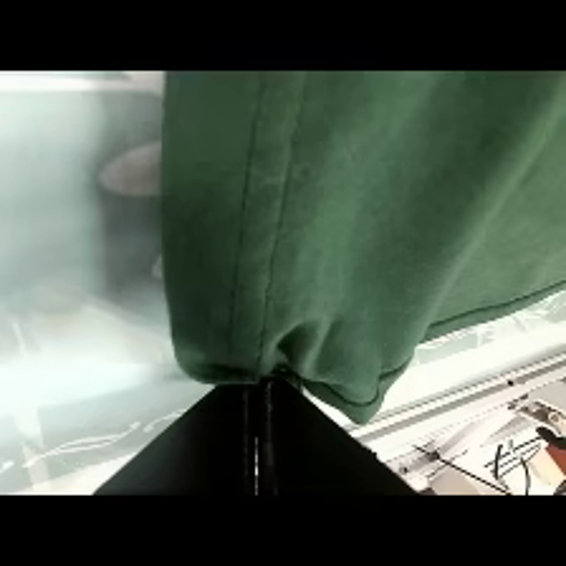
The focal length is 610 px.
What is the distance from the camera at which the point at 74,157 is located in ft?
0.30

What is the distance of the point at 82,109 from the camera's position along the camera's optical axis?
8.7 centimetres

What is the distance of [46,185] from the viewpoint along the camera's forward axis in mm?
95

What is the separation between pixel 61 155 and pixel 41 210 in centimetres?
1.1

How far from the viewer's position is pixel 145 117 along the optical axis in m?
0.09

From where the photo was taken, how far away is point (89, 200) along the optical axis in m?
0.10

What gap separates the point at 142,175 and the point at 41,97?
0.073 feet

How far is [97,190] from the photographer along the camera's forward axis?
0.327 feet

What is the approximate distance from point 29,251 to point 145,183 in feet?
0.08

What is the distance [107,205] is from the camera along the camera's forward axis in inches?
4.06

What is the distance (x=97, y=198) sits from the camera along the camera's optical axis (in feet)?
0.33

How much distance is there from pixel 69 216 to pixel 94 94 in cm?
2.3

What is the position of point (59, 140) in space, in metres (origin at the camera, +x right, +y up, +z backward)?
(-0.030, 0.022, -0.089)

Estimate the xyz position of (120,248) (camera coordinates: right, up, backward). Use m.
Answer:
(-0.027, 0.008, -0.113)

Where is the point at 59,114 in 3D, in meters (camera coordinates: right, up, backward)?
(-0.029, 0.025, -0.086)

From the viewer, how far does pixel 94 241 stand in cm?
10.9
